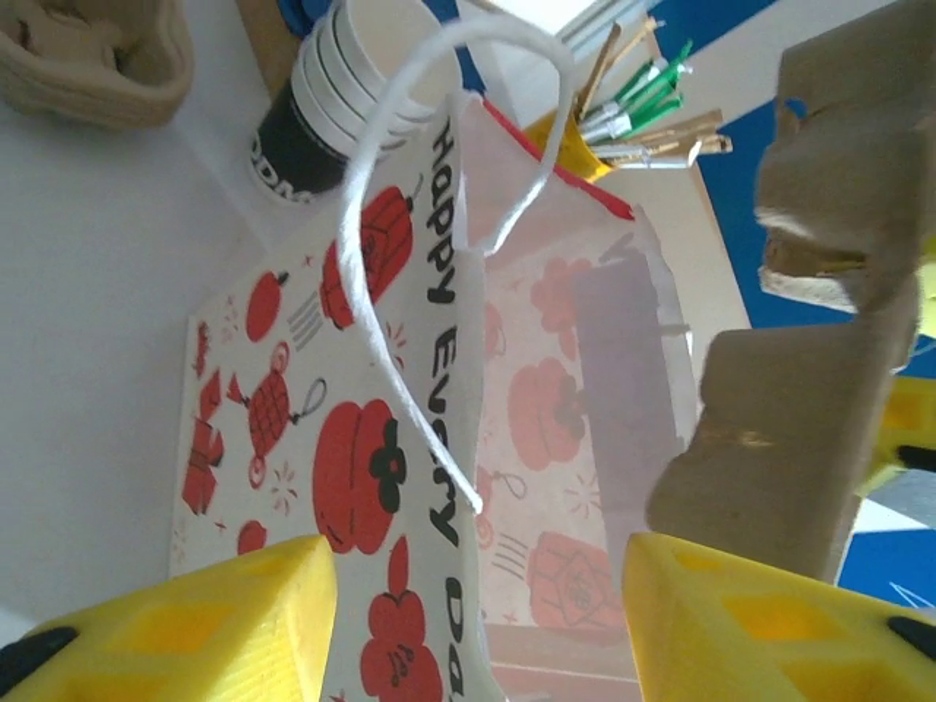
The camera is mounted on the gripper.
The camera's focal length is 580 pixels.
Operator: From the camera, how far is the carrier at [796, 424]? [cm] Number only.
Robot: 13.1
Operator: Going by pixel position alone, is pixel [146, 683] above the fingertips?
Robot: no
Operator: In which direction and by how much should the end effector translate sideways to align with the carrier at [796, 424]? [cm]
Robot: right by 7.3
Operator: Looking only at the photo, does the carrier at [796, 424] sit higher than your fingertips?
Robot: yes
